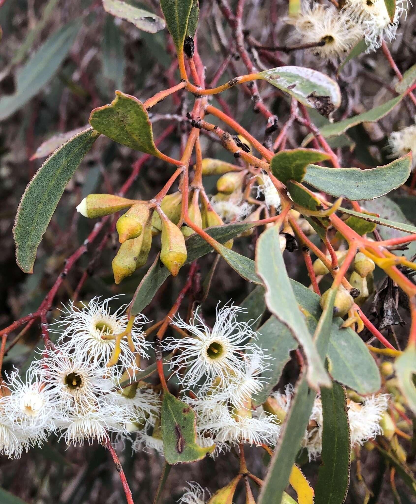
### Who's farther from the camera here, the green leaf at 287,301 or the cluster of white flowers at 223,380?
cluster of white flowers

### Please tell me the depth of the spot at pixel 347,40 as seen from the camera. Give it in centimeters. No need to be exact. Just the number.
27

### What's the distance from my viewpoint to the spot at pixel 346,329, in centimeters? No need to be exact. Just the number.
18

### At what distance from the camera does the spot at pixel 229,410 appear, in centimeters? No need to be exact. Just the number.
21

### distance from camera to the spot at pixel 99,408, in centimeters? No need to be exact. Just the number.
21

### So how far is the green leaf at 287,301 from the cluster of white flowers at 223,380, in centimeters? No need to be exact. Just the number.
6

